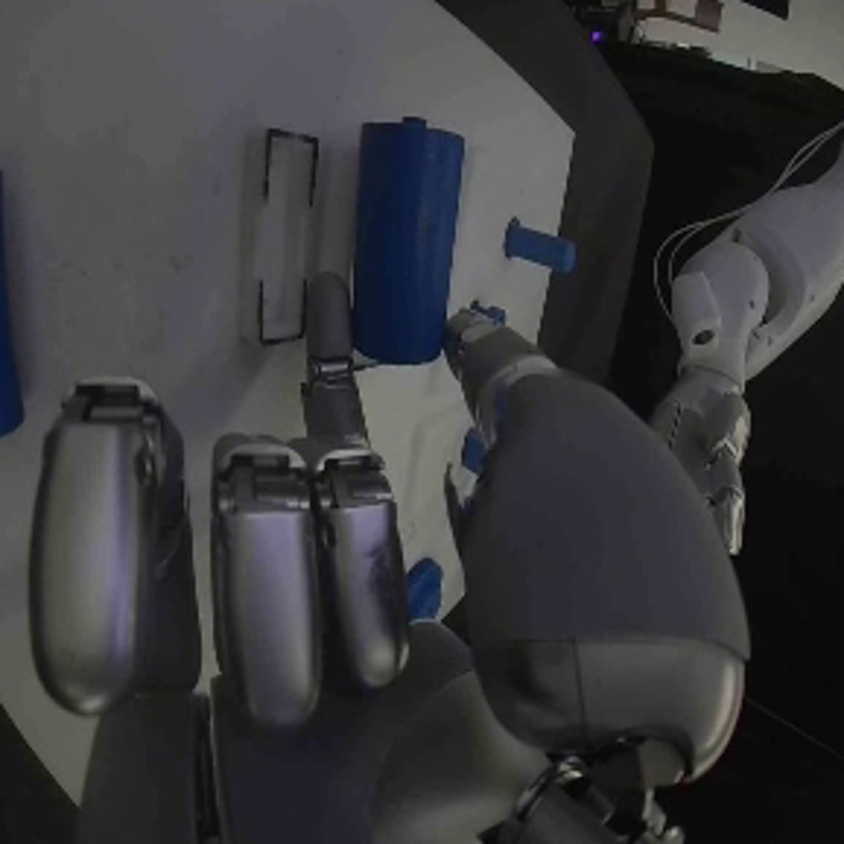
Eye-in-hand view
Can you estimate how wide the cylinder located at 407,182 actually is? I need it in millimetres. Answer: I'd put it at 30 millimetres.
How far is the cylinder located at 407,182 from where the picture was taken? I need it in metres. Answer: That's 0.114 metres.
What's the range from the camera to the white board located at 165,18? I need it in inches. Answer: The white board located at 165,18 sits about 3.0 inches away.
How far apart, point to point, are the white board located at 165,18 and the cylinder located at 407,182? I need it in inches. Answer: 3.3 inches or so.
